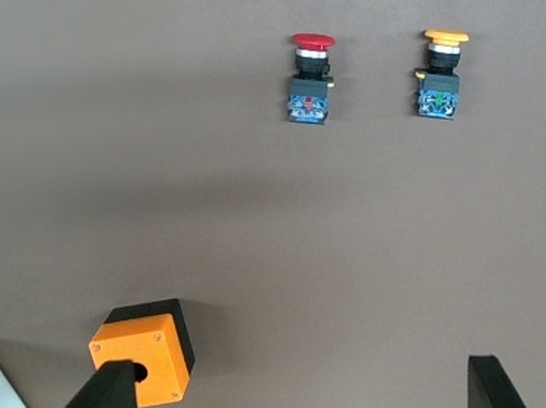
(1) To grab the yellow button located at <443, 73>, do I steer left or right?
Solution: right
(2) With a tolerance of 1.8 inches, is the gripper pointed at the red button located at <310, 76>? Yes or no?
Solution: no
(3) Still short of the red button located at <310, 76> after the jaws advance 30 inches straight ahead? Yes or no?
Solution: no
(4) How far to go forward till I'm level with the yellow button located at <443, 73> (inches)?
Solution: 14
